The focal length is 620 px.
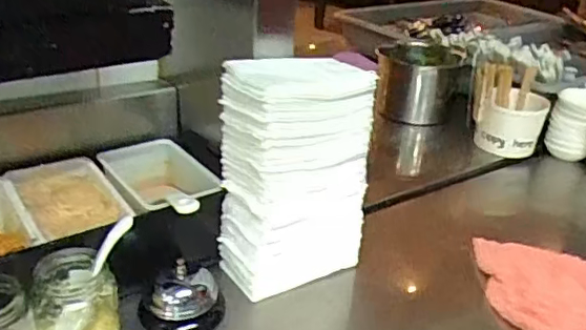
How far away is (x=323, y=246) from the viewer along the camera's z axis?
64.0cm

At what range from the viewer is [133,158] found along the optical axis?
0.71 meters

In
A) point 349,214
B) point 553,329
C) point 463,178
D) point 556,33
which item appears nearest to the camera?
point 553,329

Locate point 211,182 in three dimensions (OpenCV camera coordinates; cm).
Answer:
(-8.6, 1.8, 65.3)

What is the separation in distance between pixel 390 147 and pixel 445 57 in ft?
0.72

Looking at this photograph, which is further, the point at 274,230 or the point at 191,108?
the point at 191,108

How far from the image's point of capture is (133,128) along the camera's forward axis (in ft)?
2.32

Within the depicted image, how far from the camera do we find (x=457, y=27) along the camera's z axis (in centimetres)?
123.6

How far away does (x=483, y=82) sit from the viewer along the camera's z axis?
3.194 ft

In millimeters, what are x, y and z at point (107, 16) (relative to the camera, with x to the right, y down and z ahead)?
(-144, -115, 477)

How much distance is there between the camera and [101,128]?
0.70m

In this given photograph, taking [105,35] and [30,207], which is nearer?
[105,35]

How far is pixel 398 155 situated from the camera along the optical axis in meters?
1.02

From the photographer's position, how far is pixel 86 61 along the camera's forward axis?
483 mm

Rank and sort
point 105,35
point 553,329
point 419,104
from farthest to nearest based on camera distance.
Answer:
point 419,104 > point 553,329 > point 105,35

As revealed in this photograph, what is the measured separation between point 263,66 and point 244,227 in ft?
0.52

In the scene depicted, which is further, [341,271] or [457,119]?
[457,119]

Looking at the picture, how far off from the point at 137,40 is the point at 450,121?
2.265 ft

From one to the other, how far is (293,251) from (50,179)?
265 mm

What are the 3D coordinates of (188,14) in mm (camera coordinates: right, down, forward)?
(-127, -183, 745)

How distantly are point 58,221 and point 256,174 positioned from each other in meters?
0.20

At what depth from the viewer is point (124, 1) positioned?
47.9cm

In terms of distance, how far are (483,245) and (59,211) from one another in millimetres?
460
